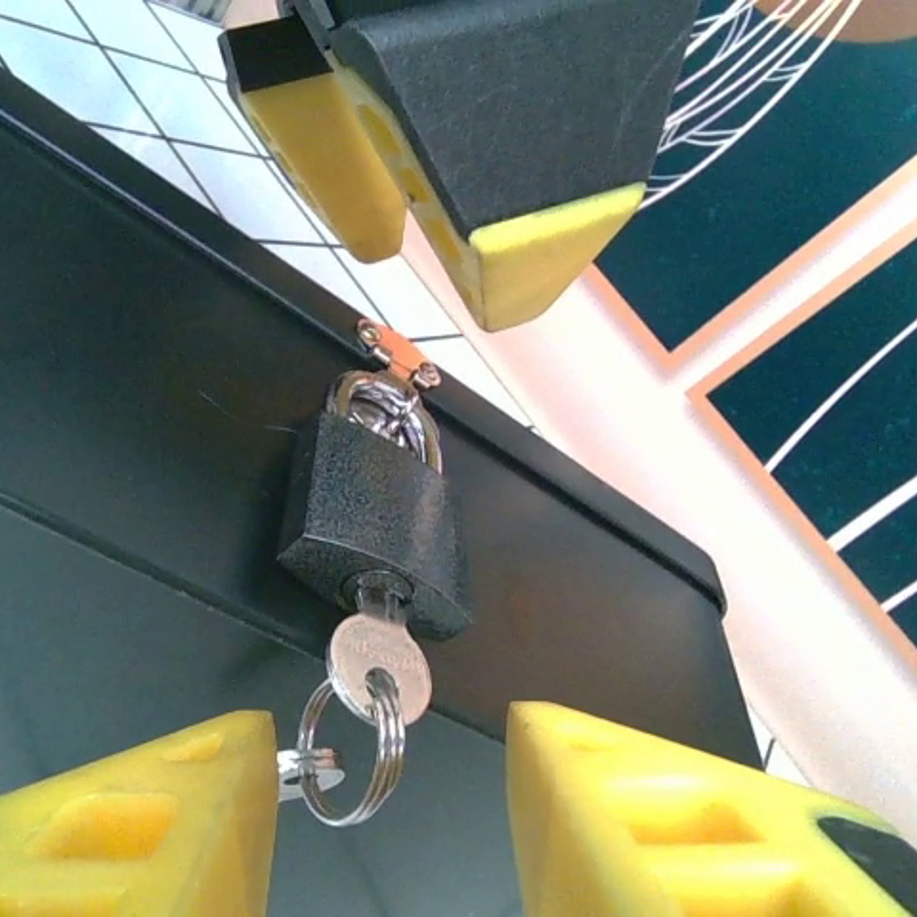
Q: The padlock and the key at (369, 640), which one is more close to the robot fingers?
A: That would be the key.
